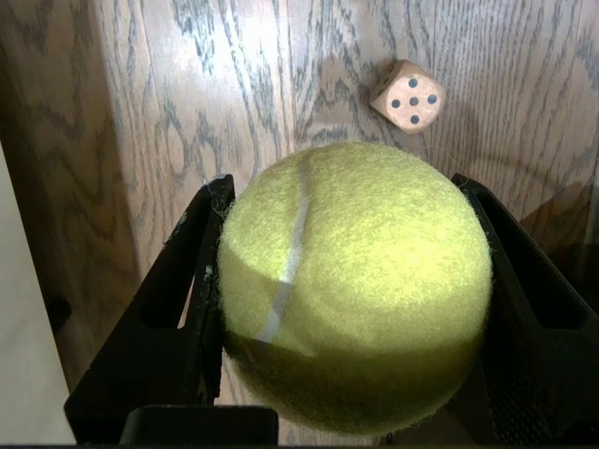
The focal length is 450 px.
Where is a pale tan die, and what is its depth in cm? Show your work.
Position in the image: (406, 96)
Edges: (384, 78), (435, 118)
Apparent span = sqrt((435 - 384)**2 + (118 - 78)**2) = 65 px
True span ~ 5.5 cm
Distance = focal length * true span / apparent span = 450 * 5.5 / 65 = 38.1 cm
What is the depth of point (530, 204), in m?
0.458
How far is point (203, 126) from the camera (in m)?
0.428
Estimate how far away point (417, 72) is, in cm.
36.6
